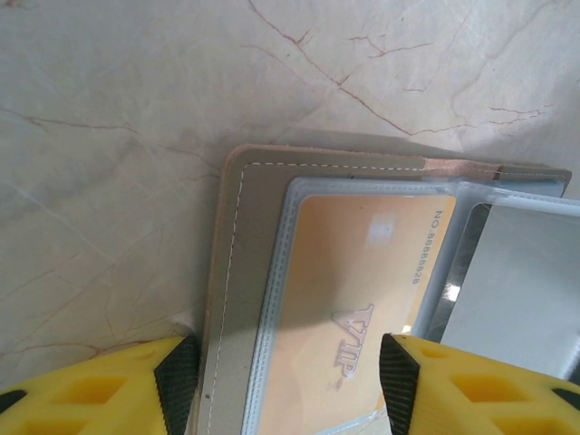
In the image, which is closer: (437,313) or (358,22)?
(358,22)

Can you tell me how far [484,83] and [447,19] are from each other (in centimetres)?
2.8

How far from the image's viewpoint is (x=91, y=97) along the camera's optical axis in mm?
61

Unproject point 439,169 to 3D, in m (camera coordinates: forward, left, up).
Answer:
(0.112, -0.049, 0.015)

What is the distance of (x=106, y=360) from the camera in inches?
2.87

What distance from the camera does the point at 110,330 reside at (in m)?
0.08

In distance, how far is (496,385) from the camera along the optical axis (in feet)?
0.22

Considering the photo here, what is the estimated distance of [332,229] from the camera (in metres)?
0.09

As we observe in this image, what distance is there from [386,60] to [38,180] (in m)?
0.08

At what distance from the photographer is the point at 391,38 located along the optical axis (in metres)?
0.09

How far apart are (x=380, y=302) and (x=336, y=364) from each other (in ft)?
0.08

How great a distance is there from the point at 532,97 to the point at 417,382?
4.43 inches

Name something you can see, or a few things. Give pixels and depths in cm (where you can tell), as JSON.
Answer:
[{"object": "clear sleeve", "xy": [277, 299]}, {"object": "card holder", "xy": [236, 299], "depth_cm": 8.7}, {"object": "orange card", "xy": [352, 299], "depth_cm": 10.4}]

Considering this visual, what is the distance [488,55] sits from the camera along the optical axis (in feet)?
0.35

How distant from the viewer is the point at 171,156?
0.07 meters

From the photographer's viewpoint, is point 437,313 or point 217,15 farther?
point 437,313

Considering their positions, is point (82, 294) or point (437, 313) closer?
point (82, 294)

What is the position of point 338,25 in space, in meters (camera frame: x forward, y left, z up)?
(0.078, -0.012, 0.043)
